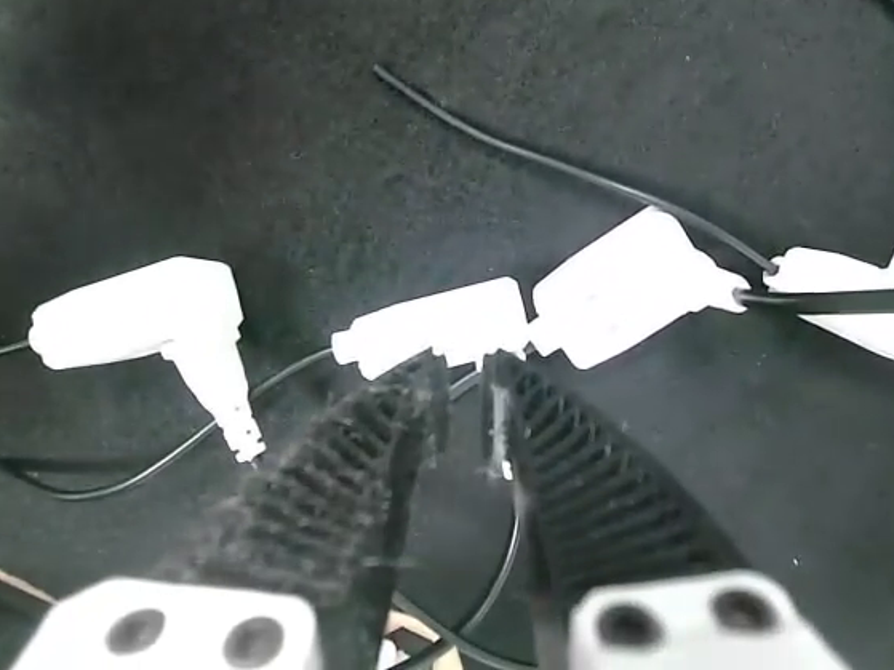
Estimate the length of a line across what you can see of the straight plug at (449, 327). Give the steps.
True span ≈ 5.7 cm
Edge pixels: (334, 353), (523, 312)
Apparent span = √((523 - 334)² + (353 - 312)²) = 193 px
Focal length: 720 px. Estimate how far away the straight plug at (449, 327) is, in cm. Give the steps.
Distance = focal length · true span / apparent span = 720 · 5.7 / 193 = 21.3 cm
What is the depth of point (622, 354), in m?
0.238
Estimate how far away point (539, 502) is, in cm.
9.6
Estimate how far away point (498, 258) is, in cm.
22.8
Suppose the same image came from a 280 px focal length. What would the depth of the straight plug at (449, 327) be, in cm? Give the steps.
Distance = focal length · true span / apparent span = 280 · 5.7 / 193 = 8.3 cm
